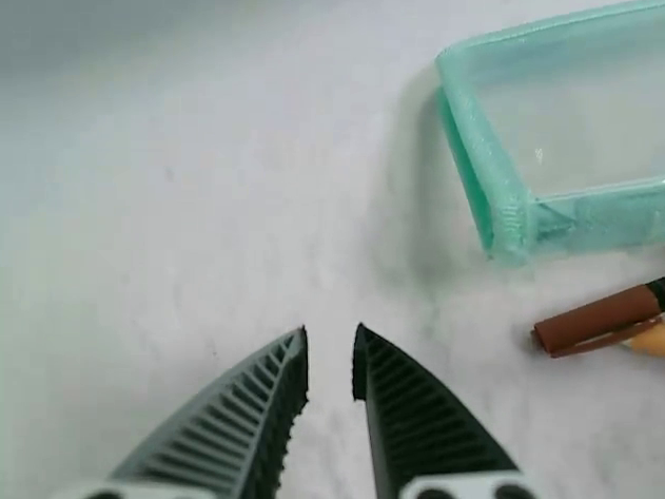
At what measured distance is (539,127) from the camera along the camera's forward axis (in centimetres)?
20.6

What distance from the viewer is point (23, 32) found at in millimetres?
301

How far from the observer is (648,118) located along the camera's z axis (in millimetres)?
198

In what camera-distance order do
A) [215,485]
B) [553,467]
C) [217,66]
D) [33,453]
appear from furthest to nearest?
[217,66] > [33,453] > [553,467] > [215,485]

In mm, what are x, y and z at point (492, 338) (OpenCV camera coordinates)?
(59, 33, 176)

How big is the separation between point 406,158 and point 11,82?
244 millimetres

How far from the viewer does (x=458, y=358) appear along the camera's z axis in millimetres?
176

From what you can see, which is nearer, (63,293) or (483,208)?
(483,208)

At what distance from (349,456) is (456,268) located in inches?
3.22

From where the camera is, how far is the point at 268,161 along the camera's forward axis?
22.7 cm

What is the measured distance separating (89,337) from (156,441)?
0.146 meters

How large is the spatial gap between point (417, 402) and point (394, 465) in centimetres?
1.9

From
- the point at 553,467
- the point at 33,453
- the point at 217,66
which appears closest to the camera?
the point at 553,467

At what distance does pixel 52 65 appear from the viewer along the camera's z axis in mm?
283

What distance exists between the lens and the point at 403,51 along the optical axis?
236 mm

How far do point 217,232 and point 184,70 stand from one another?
103 mm

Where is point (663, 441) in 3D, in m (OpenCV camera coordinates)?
(0.108, 0.063, 0.154)

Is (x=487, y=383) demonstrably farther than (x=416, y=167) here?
No

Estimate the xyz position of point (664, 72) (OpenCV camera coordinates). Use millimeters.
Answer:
(144, -77, 205)

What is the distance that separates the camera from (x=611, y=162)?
0.636ft

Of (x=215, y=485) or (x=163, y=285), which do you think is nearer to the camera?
(x=215, y=485)

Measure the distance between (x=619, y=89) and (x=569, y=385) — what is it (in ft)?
0.427

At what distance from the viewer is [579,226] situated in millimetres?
164
